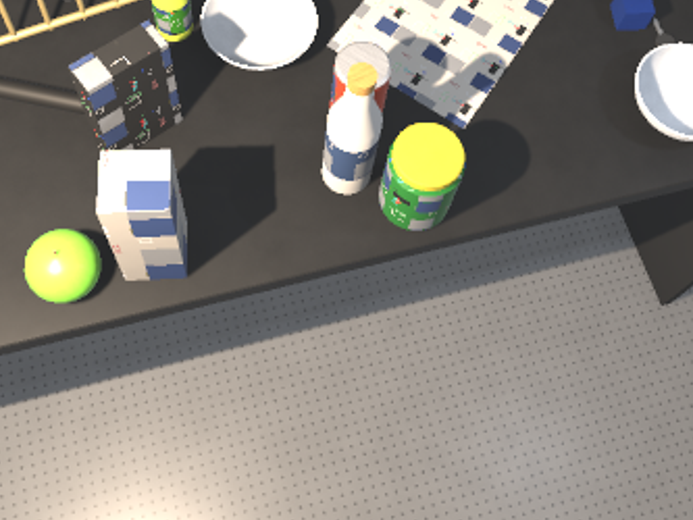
- I'd like the distance from the camera to the bowl near column 689, row 92. Measure in m.
- Approximately 1.206 meters.
- Estimate the true distance between pixel column 683, row 61 and the bowl near column 689, row 92. Measure in m.
- Approximately 0.042 meters.
- Camera-to-pixel column 685, row 82 range? Measure in m.
- Approximately 1.207 meters.
